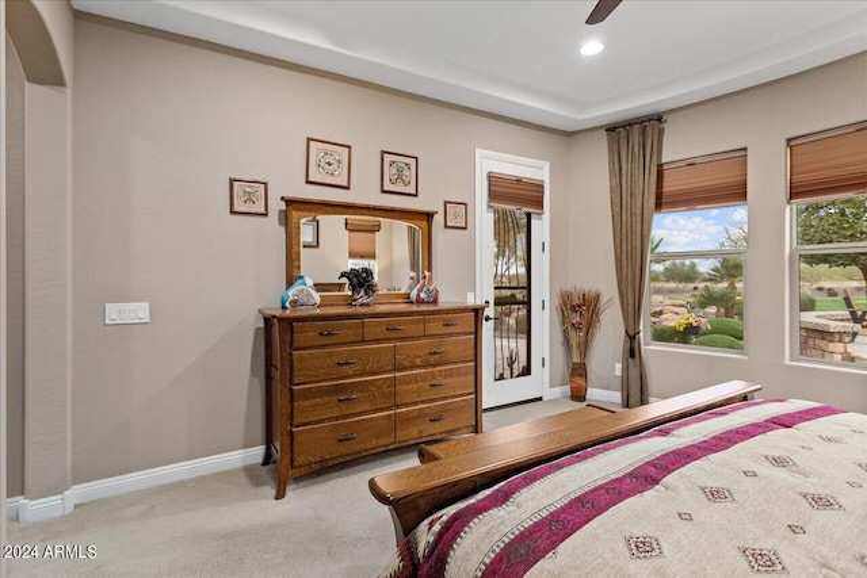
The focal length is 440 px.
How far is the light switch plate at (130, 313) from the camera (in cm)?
264.3
